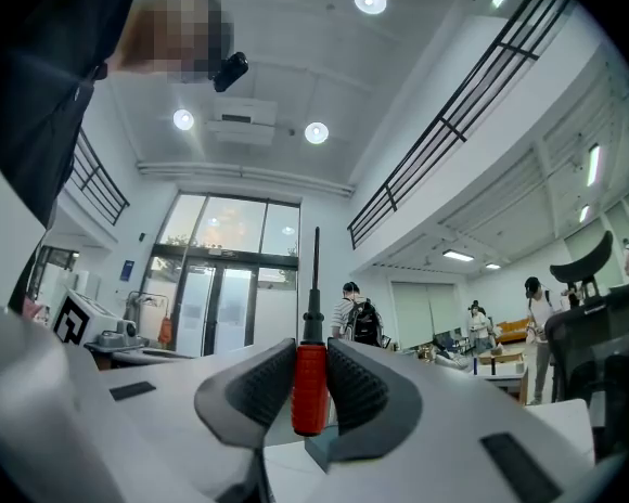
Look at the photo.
the camera and the spot at (336, 287) less than 7 m apart? Reply YES or NO.
YES.

Tell me if the spot at (373, 271) is farther away than the spot at (413, 256). Reply YES or NO.
YES.

how far between the spot at (228, 279) and the spot at (413, 256)
Round it.
About 4.3 m.

Quick one: the spot at (232, 246) or the spot at (313, 185), which is farther out from the camera?
The spot at (313, 185).

Range to the spot at (228, 279)? Round it.
About 3.3 m.

Estimate the real-world distance between the spot at (336, 287) and the spot at (232, 246). Round it.
About 2.6 m.

distance camera the spot at (279, 220)
Round it.
About 4.2 m.

